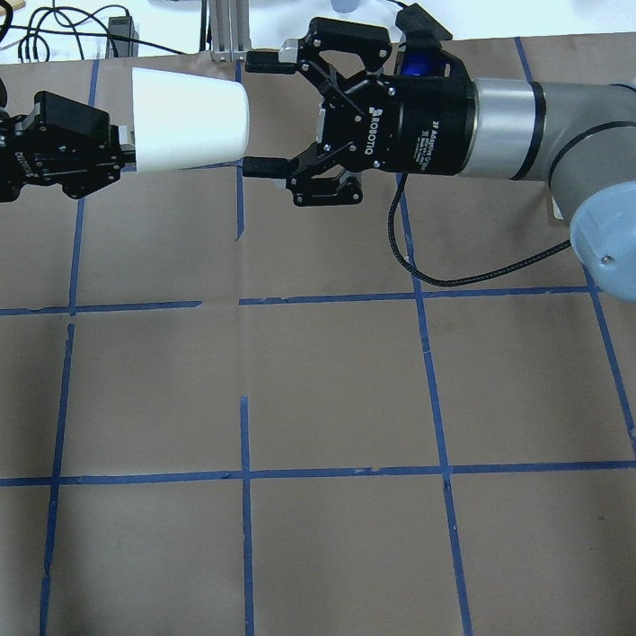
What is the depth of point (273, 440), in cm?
79.9
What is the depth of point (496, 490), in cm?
76.3
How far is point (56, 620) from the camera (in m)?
0.727
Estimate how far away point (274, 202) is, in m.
0.947
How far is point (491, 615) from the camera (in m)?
0.710
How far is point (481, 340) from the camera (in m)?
0.838
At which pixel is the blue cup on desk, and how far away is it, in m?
(344, 1), 1.188 m
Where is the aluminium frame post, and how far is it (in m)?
(229, 8), 0.970 m
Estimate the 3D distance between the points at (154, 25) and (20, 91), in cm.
31.4
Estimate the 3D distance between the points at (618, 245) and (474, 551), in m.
0.480
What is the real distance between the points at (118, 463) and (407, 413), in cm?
37.5
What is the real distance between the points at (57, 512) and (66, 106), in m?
0.518
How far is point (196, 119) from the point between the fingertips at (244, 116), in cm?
6.7
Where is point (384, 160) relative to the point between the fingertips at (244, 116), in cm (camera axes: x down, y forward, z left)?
3.8, -1.2, -10.9
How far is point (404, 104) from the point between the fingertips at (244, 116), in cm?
12.5
